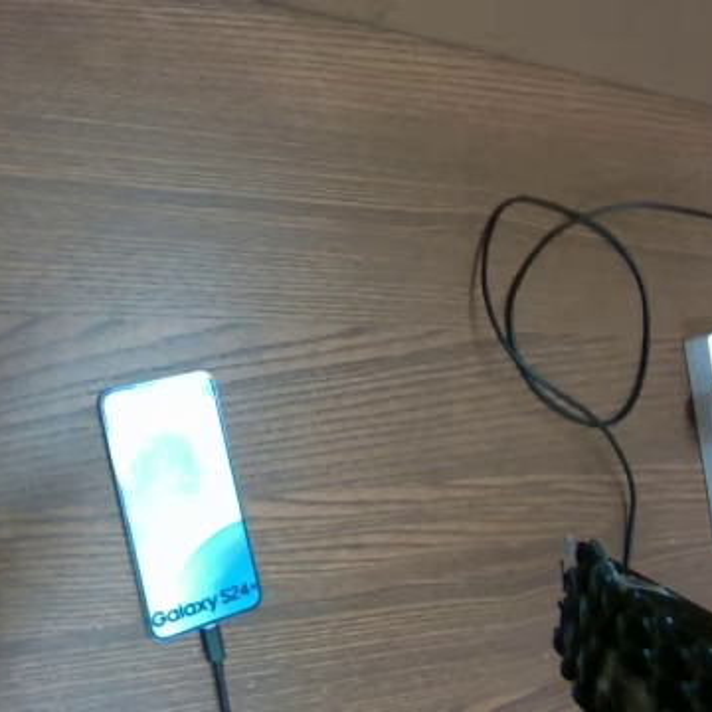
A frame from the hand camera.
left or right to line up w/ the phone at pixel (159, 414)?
left
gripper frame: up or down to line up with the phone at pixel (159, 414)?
down
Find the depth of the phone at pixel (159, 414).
41.2 centimetres
